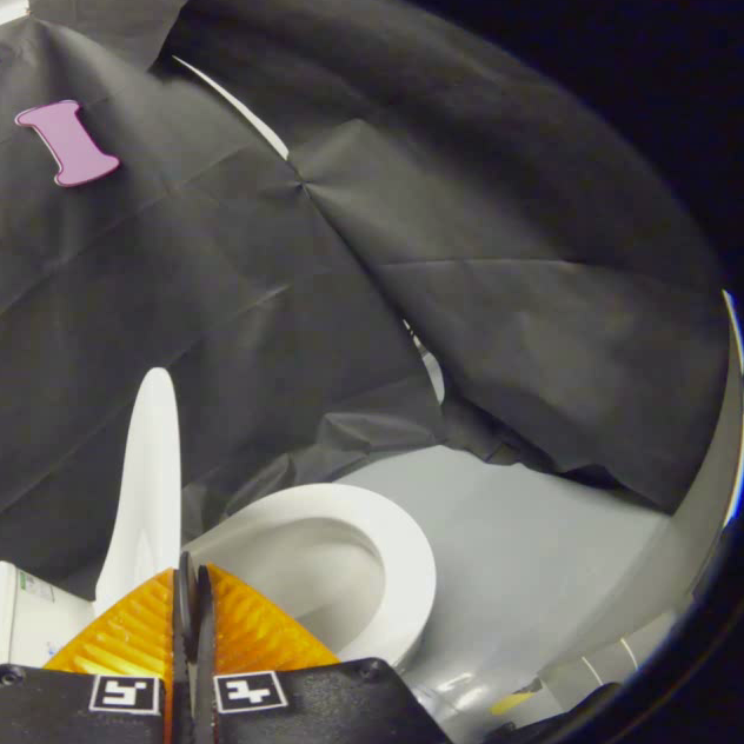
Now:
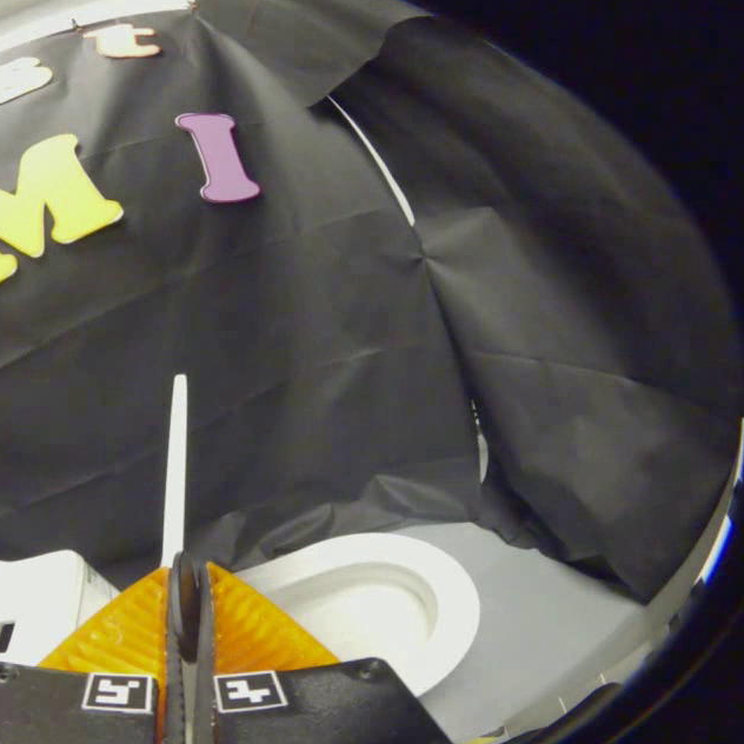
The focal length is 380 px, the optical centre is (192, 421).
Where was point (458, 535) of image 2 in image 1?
[428, 461]
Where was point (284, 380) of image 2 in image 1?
[194, 342]
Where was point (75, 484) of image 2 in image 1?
[24, 492]
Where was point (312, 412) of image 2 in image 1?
[235, 367]
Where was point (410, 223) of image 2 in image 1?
[282, 154]
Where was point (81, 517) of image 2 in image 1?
[37, 521]
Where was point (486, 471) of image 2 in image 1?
[443, 387]
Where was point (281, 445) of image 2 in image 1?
[215, 407]
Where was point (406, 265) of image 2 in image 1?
[288, 195]
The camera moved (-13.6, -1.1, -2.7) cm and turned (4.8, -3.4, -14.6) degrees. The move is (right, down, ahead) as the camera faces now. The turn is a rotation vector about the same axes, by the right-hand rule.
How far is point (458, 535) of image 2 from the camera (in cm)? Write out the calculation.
Match in image 1: (428, 461)
Lens distortion: too large to triangulate
Depth by eye ≈ 88.9 cm
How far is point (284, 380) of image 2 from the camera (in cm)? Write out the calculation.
Match in image 1: (194, 342)
Lens distortion: too large to triangulate
Depth by eye ≈ 99.1 cm
